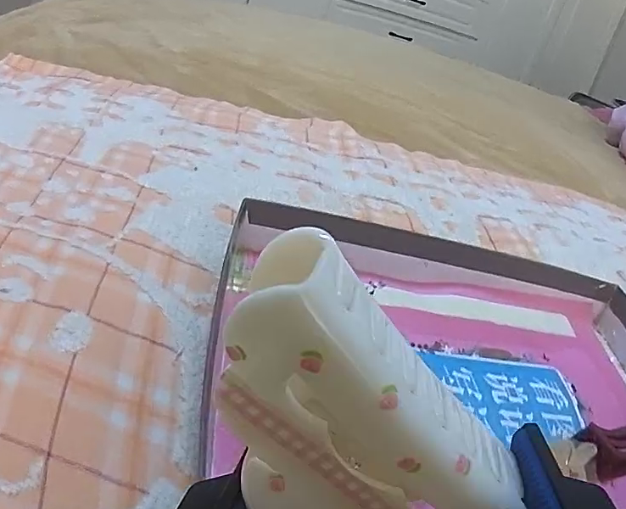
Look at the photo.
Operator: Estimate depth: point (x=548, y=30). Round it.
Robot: 246 cm.
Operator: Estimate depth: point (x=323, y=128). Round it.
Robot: 57 cm.
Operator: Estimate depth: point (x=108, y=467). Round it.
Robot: 19 cm.
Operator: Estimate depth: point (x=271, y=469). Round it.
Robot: 9 cm.
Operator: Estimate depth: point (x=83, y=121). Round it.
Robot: 46 cm.
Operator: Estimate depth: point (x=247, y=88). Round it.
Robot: 66 cm.
